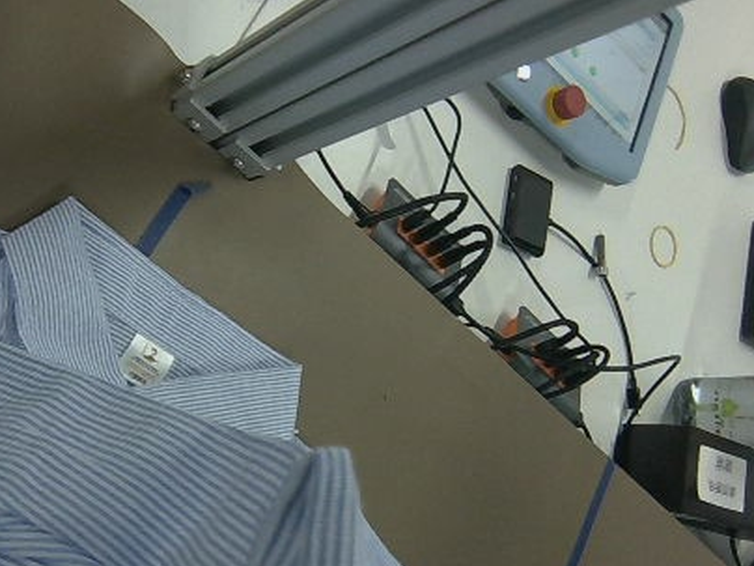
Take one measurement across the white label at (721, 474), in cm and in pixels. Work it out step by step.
True size: about 4.9 cm
Opposite edges: (719, 505), (723, 453)
Apparent size = sqrt((723 - 719)^2 + (505 - 453)^2) = 52 px
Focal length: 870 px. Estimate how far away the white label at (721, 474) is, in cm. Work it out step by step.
Depth = focal length * true size / apparent size = 870 * 4.9 / 52 = 82.0 cm
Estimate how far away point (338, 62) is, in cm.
37.4
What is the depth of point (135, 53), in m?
0.467
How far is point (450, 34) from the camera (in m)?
0.332
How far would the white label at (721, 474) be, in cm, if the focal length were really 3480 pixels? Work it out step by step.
Depth = focal length * true size / apparent size = 3480 * 4.9 / 52 = 327.9 cm
